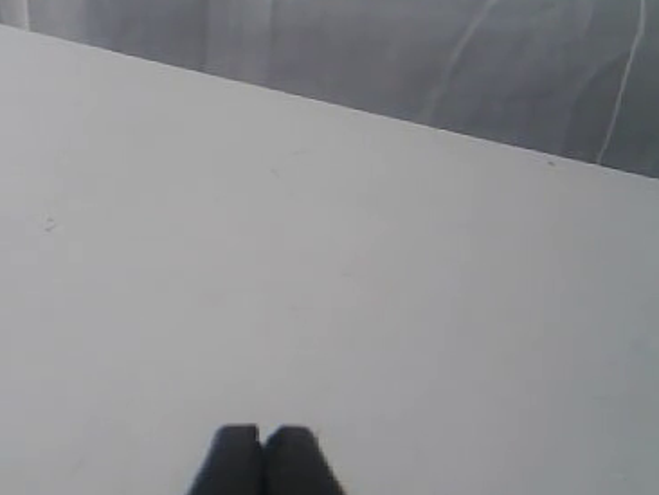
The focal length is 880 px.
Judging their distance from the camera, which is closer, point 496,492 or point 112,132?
point 496,492

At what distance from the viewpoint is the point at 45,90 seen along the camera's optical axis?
0.657 m

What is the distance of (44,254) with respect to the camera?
0.468 meters

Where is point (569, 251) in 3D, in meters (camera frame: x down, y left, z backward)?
(0.002, -0.147, -0.565)

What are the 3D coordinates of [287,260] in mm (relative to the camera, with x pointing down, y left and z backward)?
(7, 24, -503)

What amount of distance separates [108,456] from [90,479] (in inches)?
0.55

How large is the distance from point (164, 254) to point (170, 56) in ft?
1.414

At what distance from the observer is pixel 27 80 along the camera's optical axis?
26.35 inches

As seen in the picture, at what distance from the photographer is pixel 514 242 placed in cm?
56.3

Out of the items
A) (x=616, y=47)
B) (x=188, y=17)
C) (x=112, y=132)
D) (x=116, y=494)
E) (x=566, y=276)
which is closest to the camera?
(x=116, y=494)

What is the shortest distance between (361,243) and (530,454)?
0.580ft

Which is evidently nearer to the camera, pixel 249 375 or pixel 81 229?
pixel 249 375

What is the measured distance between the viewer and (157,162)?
0.584 meters

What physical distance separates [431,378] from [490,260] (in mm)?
130

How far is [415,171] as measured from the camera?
629 millimetres

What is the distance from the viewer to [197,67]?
86.9 cm

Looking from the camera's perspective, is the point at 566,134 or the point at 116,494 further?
the point at 566,134

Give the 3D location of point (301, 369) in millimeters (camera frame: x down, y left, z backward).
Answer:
(58, 13, -420)

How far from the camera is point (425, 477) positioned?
1.227 ft

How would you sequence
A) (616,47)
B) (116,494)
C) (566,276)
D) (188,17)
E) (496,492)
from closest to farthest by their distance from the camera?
(116,494), (496,492), (566,276), (616,47), (188,17)

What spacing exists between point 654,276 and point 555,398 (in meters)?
0.154

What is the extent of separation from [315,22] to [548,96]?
0.218m

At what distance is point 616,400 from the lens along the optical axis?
44.2 centimetres
